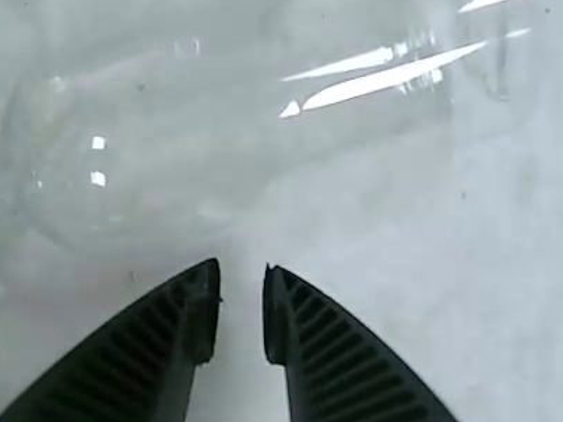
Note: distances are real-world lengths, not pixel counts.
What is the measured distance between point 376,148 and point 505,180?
1.25 inches

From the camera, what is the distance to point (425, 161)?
152mm

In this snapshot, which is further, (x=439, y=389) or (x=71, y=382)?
(x=439, y=389)

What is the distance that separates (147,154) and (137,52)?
0.082 ft

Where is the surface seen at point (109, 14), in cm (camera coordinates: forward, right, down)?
(15.0, -4.1, -4.7)

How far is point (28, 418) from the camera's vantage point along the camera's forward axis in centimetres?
8.8

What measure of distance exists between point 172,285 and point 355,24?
77 millimetres

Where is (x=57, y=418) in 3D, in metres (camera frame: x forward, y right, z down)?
(0.090, -0.032, 0.030)

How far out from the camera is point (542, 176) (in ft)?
0.503

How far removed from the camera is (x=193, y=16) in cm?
15.2

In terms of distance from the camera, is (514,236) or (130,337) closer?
(130,337)

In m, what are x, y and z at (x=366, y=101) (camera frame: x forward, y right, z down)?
(0.150, 0.020, -0.026)

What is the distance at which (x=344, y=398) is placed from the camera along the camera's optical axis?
0.320 ft

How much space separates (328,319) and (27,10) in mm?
102

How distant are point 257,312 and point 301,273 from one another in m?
0.014

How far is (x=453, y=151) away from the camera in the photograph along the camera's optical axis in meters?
0.153

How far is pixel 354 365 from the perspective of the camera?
0.106 metres

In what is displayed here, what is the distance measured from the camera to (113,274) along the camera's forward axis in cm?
14.4

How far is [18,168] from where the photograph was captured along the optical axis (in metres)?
0.143

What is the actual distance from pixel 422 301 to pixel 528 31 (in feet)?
0.235

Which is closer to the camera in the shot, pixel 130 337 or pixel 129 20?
pixel 130 337
